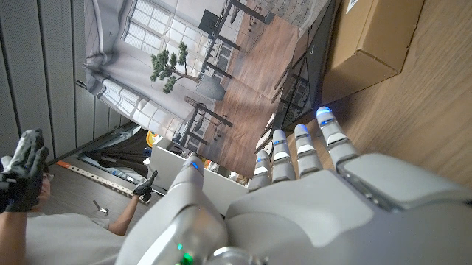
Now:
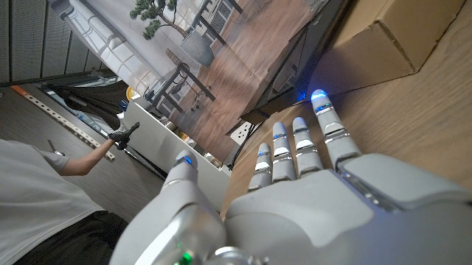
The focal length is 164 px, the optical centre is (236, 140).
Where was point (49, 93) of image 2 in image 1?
[85, 159]
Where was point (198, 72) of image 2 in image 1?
[214, 106]
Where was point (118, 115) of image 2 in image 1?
[144, 162]
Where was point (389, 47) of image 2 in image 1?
[373, 62]
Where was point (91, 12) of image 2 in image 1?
[120, 87]
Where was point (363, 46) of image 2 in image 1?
[354, 65]
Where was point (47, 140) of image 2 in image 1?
[92, 201]
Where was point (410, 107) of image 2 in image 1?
[402, 101]
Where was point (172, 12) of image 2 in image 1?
[183, 66]
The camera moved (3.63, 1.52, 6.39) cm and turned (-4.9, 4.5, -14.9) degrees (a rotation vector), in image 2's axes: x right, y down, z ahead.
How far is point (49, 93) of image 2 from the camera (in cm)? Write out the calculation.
Match in image 1: (85, 159)
Lens distortion: small
Corrected for the turn = (85, 159) rotated by (4.9, -4.5, 14.9) degrees = (61, 101)
Shift in x = 61 − 49 = 12 px
Pixels from centre = 61 − 236 = -175 px
Depth = (focal length × move right − pixels from centre × move ahead) ÷ shift = (164 × 3.63 − (-175) × 6.39) ÷ 12 = (595.32 − (-1118.25)) ÷ 12 = 1713.57 ÷ 12 = 142.8 cm
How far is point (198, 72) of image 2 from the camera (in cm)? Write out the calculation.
Match in image 1: (214, 106)
Lens distortion: small, but non-square pixels can throw off triangulation
Depth ≈ 59.2 cm
